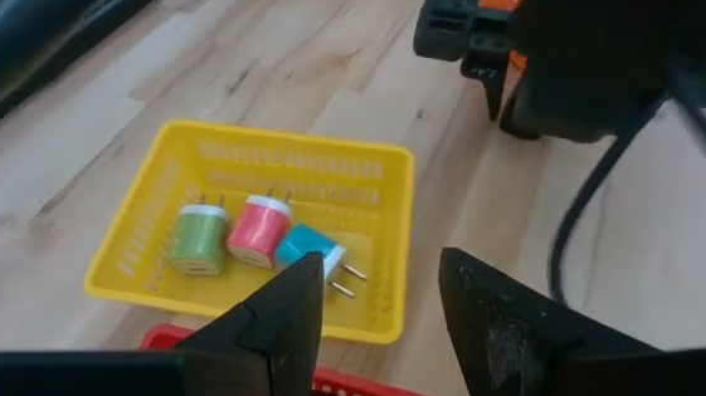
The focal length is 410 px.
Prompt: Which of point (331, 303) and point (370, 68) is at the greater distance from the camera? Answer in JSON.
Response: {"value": "point (370, 68)"}

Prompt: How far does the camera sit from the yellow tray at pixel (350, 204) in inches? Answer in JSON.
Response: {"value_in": 10.9}

